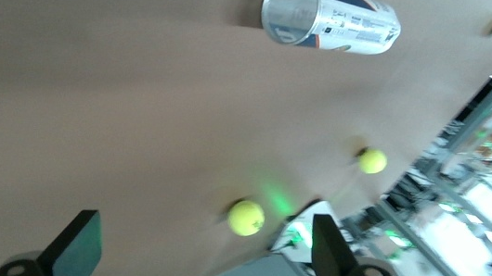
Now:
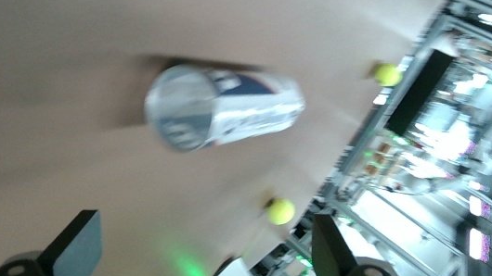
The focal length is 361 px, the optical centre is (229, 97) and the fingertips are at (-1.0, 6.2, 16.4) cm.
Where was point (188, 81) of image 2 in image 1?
out of view
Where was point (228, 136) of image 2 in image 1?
[327, 37]
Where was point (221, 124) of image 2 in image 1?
[322, 21]
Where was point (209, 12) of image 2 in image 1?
out of view
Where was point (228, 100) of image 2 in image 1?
[330, 1]
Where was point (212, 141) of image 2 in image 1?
[312, 35]
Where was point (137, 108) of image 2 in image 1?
[254, 10]
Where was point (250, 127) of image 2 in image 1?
[347, 32]
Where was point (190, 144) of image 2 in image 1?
[294, 39]
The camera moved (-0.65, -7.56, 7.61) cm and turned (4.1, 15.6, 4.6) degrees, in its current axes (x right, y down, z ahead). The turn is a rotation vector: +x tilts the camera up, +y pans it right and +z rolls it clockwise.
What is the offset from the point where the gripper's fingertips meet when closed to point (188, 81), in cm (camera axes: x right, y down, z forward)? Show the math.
Same point in image 1: out of view, so can't triangulate
Estimated depth ≈ 31.5 cm
Right of the camera = (x − centre x) × depth ÷ focal length = (188 − 229) × 31.5 ÷ 361 = -3.6 cm
Down from the camera = (y − centre y) × depth ÷ focal length = (81 − 97) × 31.5 ÷ 361 = -1.4 cm
From the fingertips = (right, down, depth) − fingertips = (-3.6, -1.4, 31.5) − (-1.0, 6.2, 16.4) = (-2.6, -7.6, 15.1) cm
Between the fingers? no
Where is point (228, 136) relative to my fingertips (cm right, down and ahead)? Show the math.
Same point in image 1: (327, 37)
Lens distortion: small
Corrected for the turn = (327, 37) rotated by (-4.1, -15.6, -4.6) degrees = (222, 61)
Shift in y = 61 − 136 = -75 px
Pixels from centre = 61 − 97 = -36 px
Depth = (focal length × move down − pixels from centre × move ahead) ÷ shift = (361 × (-7.56) − (-36) × 7.61) ÷ (-75) = (-2729.16 − (-273.96)) ÷ (-75) = -2455.2 ÷ (-75) = 32.7 cm
Right of the camera = (x − centre x) × depth ÷ focal length = (228 − 229) × 32.7 ÷ 361 = -0.1 cm
Down from the camera = (y − centre y) × depth ÷ focal length = (136 − 97) × 32.7 ÷ 361 = 3.5 cm
From the fingertips = (right, down, depth) − fingertips = (-0.1, 3.5, 32.7) − (-1.0, 6.2, 16.4) = (0.9, -2.7, 16.3) cm
Between the fingers? no
